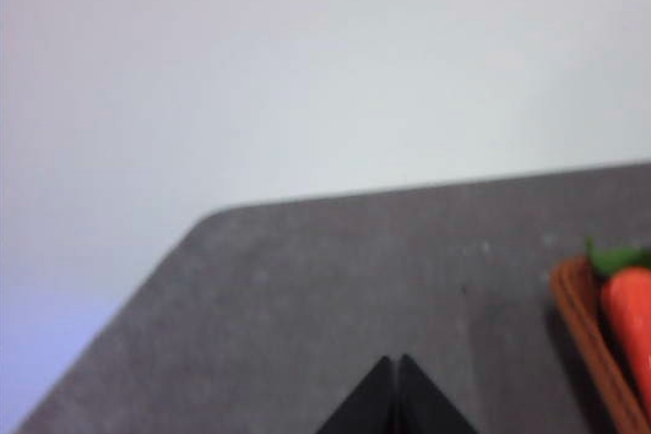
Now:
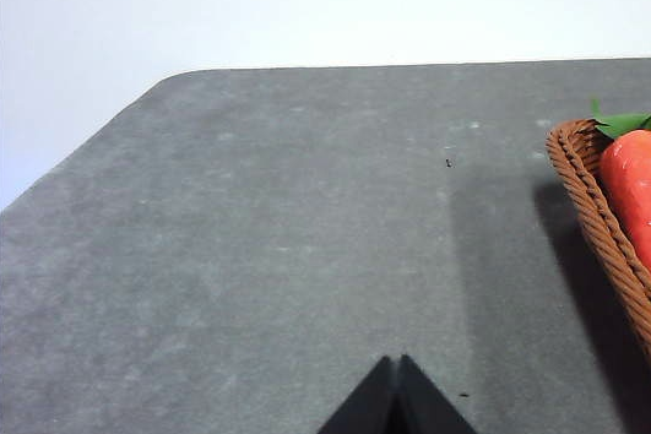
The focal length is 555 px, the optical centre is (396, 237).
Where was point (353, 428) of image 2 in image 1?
on the gripper
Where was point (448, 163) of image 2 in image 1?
[463, 290]
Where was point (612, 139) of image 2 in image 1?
[608, 275]
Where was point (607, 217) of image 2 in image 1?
[608, 362]
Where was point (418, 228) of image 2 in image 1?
[442, 362]
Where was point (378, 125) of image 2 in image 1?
[397, 254]
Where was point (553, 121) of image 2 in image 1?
[557, 239]
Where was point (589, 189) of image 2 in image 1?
[590, 332]
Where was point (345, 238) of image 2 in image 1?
hidden
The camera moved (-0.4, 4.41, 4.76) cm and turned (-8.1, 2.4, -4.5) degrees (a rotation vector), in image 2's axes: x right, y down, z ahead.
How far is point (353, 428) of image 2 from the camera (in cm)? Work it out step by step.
Same point in image 1: it moves with the camera, so can't triangulate
Estimated depth ≈ 9.0 cm
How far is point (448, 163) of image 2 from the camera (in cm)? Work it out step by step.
Same point in image 1: (463, 290)
Lens distortion: small
With the camera's turn undone = (463, 290) rotated by (8.1, -2.4, 4.5) degrees = (438, 216)
Shift in y = 216 - 163 = 53 px
Pixels from centre = 216 - 237 = -21 px
Depth = (focal length · move down - pixels from centre · move ahead) / shift = (555 · 4.41 - (-21) · 4.76) / 53 = (2447.55 - (-99.96)) / 53 = 2547.51 / 53 = 48.1 cm
